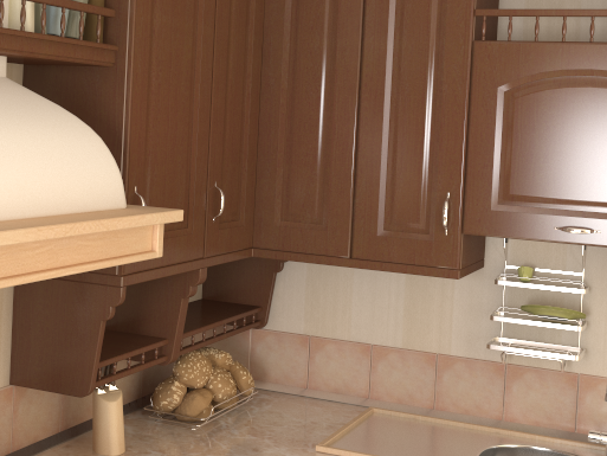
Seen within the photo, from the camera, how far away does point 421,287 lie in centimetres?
317

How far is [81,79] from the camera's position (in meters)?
2.38

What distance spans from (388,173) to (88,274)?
0.90 m

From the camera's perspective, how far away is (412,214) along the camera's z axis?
2850mm

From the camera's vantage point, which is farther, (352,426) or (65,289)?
(352,426)

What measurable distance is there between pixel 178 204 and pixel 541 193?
0.93m

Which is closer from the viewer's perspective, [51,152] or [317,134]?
[51,152]

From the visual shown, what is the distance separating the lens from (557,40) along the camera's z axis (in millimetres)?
2965

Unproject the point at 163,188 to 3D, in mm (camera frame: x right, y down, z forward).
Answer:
(-338, -94, 2527)

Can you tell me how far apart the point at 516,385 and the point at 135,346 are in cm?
112

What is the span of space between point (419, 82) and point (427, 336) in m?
0.80

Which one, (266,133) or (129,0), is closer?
(129,0)

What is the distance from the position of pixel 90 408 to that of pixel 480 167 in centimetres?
122

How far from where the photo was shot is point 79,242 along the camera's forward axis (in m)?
2.01

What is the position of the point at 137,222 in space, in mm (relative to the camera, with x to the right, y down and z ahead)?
(-335, -12, 2111)

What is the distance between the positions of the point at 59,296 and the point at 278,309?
103 centimetres

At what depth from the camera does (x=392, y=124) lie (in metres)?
2.86

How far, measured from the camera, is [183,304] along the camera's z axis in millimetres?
2778

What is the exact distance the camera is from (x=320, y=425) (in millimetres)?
3004

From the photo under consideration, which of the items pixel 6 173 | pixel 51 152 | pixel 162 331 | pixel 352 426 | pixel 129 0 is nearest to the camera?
pixel 6 173

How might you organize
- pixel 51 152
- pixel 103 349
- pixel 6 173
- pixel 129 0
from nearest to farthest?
pixel 6 173, pixel 51 152, pixel 129 0, pixel 103 349

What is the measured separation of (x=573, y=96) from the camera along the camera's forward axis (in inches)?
105

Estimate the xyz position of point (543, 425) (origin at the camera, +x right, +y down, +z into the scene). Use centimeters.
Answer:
(68, 56, 306)
